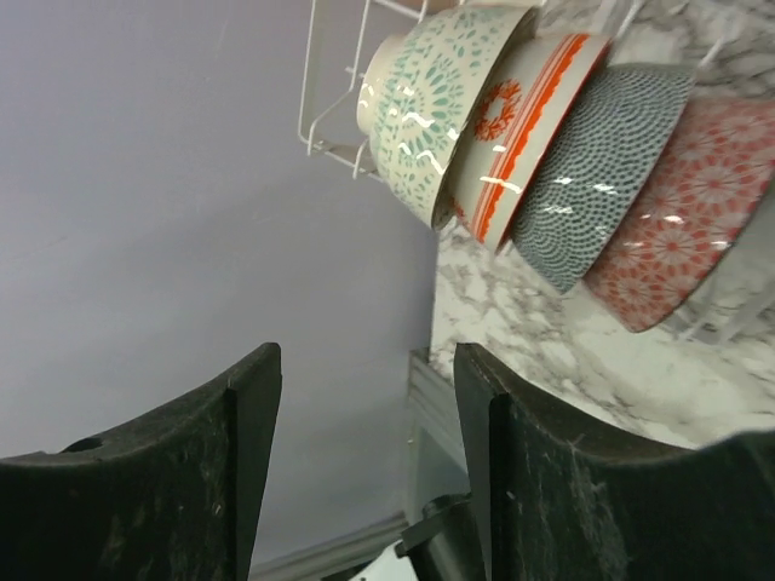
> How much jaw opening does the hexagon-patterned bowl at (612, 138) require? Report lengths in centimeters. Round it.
about 4 cm
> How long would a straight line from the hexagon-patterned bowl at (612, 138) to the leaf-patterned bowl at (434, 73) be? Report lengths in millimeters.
about 75 mm
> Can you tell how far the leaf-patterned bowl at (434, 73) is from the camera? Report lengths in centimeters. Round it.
about 20 cm
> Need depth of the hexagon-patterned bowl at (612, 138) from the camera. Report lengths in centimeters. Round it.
about 18 cm
